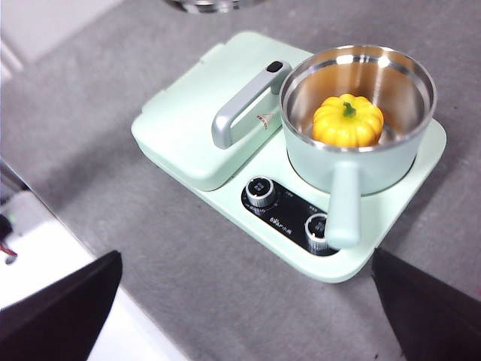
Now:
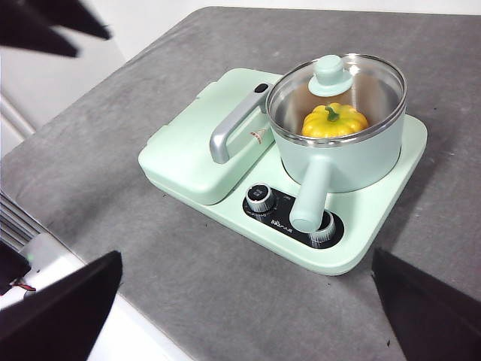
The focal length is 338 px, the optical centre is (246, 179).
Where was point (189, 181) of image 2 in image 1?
[187, 164]
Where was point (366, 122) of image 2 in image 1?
[385, 122]
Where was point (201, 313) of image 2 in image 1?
[188, 302]
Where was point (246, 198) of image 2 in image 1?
[245, 189]
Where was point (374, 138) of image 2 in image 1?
[395, 149]
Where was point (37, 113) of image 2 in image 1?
[23, 43]
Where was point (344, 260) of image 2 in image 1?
[343, 272]
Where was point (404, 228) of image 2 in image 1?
[406, 237]
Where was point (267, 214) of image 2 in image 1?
[267, 210]
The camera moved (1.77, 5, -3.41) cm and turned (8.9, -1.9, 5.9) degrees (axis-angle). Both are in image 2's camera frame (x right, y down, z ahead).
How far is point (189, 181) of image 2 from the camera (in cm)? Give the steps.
Match in image 1: (187, 164)
Lens distortion: small
Corrected for the turn = (187, 164) rotated by (-8.9, 1.9, -5.9) degrees = (200, 222)
Disparity in y = 222 - 181 = 41 px
Pixels from centre = 222 - 179 = 43 px
Depth = (focal length · move down - pixels from centre · move ahead) / disparity = (338 · 5 - 43 · (-3.41)) / 41 = (1690 - (-146.63)) / 41 = 1836.63 / 41 = 44.8 cm
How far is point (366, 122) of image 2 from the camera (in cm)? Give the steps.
Match in image 1: (385, 122)
Lens distortion: small
Corrected for the turn = (385, 122) rotated by (-8.9, 1.9, -5.9) degrees = (392, 160)
Disparity in y = 160 - 122 = 38 px
Pixels from centre = 160 - 179 = -19 px
Depth = (focal length · move down - pixels from centre · move ahead) / disparity = (338 · 5 - (-19) · (-3.41)) / 38 = (1690 - 64.79) / 38 = 1625.21 / 38 = 42.8 cm
